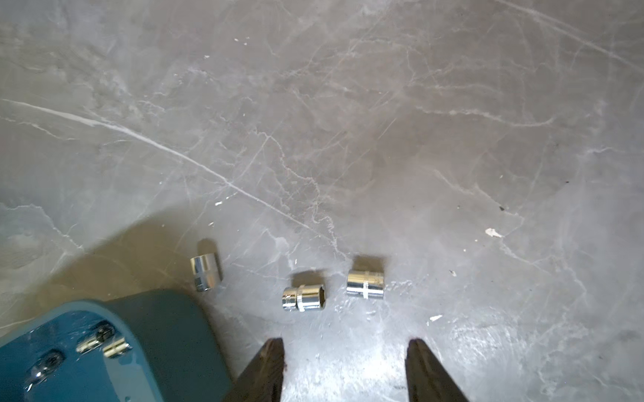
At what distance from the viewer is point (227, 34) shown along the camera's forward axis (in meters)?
0.220

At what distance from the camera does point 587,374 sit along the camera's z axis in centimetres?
14.8

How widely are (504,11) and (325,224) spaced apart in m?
0.184

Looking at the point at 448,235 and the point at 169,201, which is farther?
the point at 169,201

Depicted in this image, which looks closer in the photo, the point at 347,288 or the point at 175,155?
the point at 347,288

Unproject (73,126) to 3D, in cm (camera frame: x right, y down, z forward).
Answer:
(-24.1, -6.7, 26.1)

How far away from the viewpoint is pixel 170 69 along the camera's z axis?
0.767 feet

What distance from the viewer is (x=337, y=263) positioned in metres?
0.190

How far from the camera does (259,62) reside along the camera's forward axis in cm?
21.2

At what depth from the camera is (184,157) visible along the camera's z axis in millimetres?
227

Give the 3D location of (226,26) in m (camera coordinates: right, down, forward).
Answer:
(-0.079, -0.137, 0.221)

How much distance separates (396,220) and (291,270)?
0.294 feet

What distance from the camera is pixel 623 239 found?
14.5cm

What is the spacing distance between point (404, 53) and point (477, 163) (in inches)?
3.58

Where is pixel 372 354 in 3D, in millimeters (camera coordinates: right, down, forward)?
(38, 108, 182)

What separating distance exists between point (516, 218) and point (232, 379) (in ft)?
0.813

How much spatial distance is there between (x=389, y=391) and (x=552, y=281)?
0.134 meters

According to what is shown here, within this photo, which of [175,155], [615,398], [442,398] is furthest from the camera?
[175,155]

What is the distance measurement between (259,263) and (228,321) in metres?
0.055

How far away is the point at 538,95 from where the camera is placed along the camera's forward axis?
0.159 metres

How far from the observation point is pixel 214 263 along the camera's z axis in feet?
0.684

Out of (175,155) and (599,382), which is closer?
(599,382)

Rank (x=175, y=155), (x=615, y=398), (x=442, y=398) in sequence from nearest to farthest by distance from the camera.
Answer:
(x=442, y=398), (x=615, y=398), (x=175, y=155)
